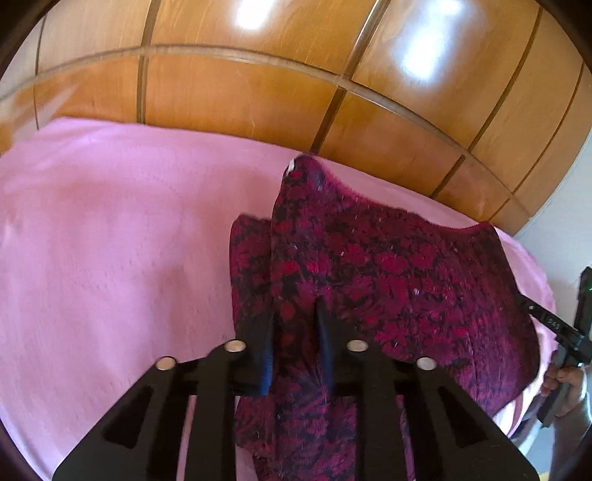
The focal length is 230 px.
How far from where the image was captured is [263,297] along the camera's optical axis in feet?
0.428

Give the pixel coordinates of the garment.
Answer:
(389,266)

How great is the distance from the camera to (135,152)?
0.247 meters

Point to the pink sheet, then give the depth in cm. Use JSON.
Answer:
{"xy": [111, 240], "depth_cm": 15.4}

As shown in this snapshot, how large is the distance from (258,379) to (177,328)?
0.325 ft

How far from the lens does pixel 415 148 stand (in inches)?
17.06

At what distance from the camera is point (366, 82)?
32.8 centimetres

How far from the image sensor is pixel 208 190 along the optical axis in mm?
239

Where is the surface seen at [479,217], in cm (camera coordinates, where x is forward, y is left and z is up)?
(63.0, -68.2, 10.1)

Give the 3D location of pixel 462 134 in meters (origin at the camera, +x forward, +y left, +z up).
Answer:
(0.395, -0.414, 0.273)

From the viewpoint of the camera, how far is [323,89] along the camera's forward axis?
343 millimetres

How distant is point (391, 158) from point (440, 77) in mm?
232

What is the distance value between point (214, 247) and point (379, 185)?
1.177 ft

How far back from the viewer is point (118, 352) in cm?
10.8

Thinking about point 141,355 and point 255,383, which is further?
point 141,355

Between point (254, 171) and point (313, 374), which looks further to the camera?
point (254, 171)

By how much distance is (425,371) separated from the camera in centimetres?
5.8

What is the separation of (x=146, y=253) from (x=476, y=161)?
73.5cm

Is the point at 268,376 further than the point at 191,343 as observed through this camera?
No
